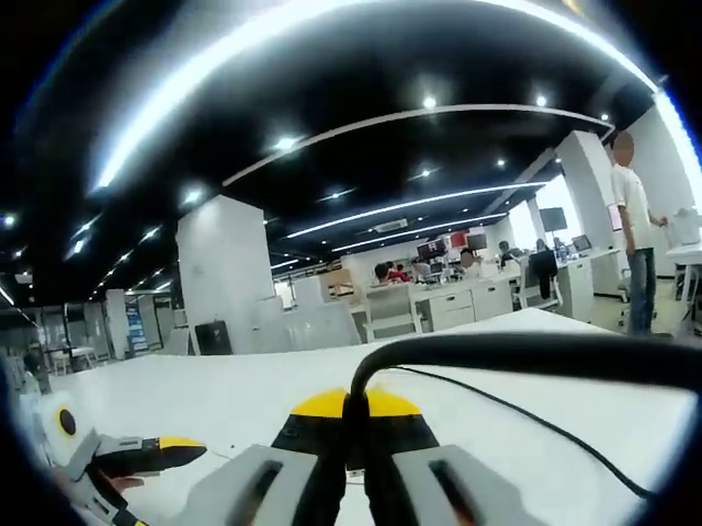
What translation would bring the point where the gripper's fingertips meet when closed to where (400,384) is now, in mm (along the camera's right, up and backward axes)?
(82, -157, -296)

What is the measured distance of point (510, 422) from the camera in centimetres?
20.0

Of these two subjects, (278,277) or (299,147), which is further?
(278,277)

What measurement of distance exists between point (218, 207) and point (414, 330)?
2727 millimetres

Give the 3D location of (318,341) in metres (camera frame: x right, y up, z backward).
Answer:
(-0.166, -0.298, -1.052)

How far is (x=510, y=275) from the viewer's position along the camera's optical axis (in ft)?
6.393

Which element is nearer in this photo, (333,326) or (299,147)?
(333,326)

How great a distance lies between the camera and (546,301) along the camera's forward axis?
1.597m

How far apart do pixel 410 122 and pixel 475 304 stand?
7.939 feet

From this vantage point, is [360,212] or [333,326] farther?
[360,212]

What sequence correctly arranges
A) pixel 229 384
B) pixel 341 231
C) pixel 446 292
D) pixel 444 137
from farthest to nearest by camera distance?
pixel 341 231
pixel 444 137
pixel 446 292
pixel 229 384

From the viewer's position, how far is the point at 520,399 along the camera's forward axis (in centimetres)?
23.6

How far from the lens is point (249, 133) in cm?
212.4

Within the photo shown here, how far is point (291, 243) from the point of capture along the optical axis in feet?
16.293

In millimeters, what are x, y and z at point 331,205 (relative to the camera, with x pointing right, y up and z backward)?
(-474, 1544, -4743)

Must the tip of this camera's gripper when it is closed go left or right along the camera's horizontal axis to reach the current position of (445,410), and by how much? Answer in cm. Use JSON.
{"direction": "right", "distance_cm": 12.6}

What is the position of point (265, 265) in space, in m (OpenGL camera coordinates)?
(-1.341, 0.187, -3.350)

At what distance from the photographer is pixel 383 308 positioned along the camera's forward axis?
2094 mm

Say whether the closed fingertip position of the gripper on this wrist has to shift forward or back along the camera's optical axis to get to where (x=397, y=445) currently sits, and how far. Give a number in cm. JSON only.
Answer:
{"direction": "back", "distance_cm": 5.0}

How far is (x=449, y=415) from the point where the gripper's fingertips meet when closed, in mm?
238

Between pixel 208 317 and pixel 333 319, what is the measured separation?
2315mm

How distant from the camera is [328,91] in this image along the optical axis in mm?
1803

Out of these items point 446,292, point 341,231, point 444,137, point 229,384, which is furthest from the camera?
point 341,231

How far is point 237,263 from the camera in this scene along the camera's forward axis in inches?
108.34

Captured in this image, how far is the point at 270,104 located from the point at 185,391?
8.337ft

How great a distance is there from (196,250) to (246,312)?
112.1 centimetres

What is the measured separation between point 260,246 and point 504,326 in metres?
3.364
